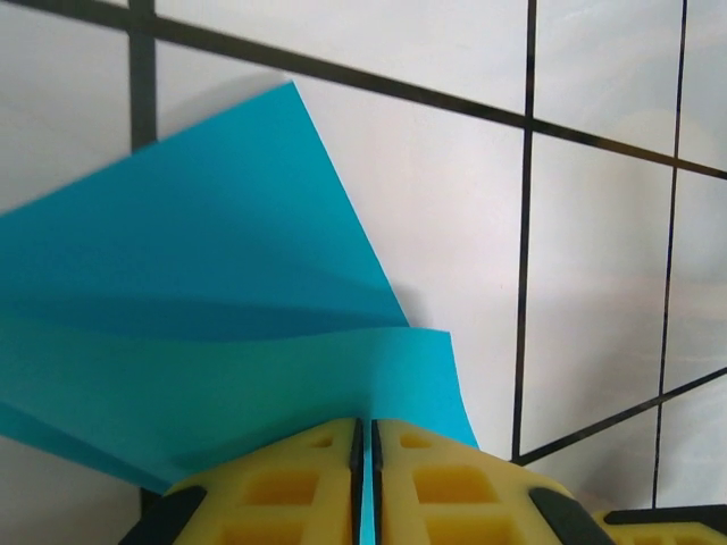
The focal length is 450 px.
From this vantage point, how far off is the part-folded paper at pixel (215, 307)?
0.079 m
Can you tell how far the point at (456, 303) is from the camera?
0.115 m
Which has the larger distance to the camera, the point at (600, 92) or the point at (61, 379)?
The point at (600, 92)
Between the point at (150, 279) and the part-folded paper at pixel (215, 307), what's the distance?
0.012 m
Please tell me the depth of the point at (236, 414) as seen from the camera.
0.077 m
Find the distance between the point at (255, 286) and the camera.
0.083 m
